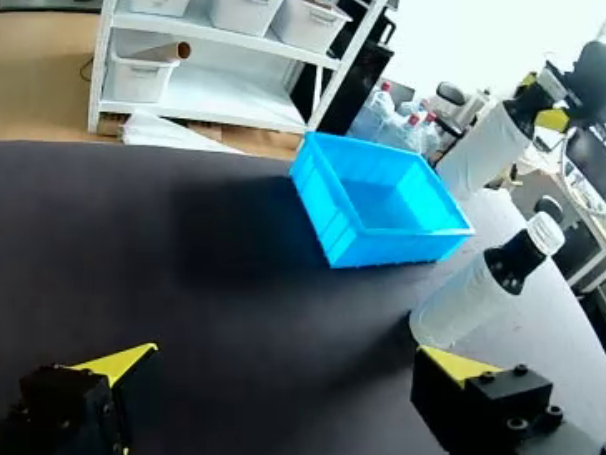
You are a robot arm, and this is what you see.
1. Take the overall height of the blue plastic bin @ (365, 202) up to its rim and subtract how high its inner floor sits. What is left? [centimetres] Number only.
6.8
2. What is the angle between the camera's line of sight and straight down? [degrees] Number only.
50
